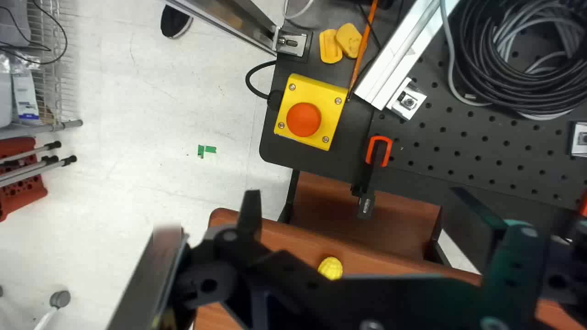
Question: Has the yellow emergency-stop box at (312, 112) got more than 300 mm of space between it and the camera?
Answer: yes

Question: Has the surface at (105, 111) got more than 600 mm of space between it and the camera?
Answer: yes

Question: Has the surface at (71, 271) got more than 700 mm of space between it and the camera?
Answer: yes

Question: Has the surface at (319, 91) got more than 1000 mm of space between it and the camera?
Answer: no

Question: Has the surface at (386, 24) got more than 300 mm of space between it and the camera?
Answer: yes

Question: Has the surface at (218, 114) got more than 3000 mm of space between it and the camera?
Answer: no

